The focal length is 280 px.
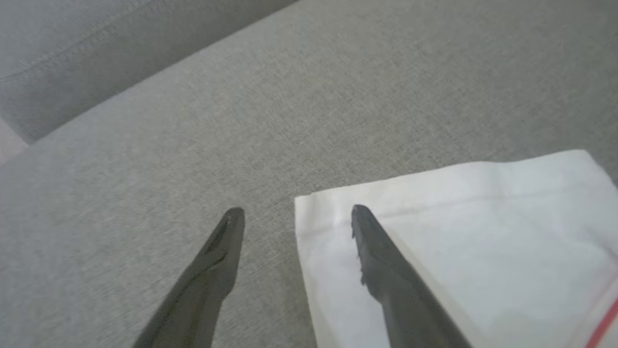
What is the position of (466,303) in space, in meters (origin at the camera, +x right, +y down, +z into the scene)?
(0.061, 0.050, 0.104)

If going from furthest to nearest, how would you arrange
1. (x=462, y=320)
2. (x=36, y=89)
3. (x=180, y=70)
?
(x=36, y=89)
(x=180, y=70)
(x=462, y=320)

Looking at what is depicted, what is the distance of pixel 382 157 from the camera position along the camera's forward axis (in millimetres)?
135

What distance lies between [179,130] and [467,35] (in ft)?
0.575

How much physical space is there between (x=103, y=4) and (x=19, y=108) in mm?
131

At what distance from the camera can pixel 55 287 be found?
0.120m

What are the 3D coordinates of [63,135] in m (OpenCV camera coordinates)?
(-0.161, -0.026, 0.169)

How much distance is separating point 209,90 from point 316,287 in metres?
0.129

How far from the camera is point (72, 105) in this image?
260 millimetres

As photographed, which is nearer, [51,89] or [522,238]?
[522,238]

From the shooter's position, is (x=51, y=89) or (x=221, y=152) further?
(x=51, y=89)

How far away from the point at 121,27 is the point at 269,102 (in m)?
0.207

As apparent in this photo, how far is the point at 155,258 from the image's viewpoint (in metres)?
0.122

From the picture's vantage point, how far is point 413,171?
13.1 cm

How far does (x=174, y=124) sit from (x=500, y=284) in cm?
17.6

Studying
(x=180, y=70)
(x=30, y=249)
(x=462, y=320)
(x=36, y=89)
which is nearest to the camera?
(x=462, y=320)

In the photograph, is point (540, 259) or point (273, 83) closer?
point (540, 259)

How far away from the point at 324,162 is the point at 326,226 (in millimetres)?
32

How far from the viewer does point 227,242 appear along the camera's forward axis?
8.6 centimetres

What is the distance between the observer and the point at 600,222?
0.362ft

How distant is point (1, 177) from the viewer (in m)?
0.158

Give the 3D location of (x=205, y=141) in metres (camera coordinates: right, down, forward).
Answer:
(-0.056, -0.018, 0.148)

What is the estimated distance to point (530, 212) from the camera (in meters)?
0.116
